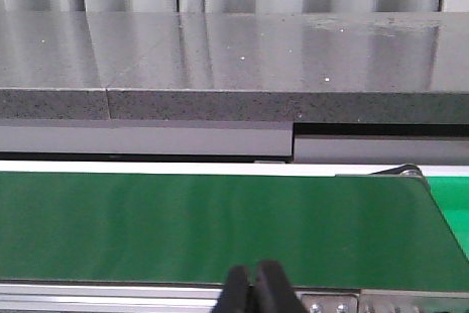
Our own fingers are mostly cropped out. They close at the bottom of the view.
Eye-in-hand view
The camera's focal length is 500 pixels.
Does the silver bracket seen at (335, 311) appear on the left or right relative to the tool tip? right
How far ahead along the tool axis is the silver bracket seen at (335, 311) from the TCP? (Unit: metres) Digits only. 0.153
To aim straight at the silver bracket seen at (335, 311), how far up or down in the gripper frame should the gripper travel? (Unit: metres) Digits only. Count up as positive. -0.116
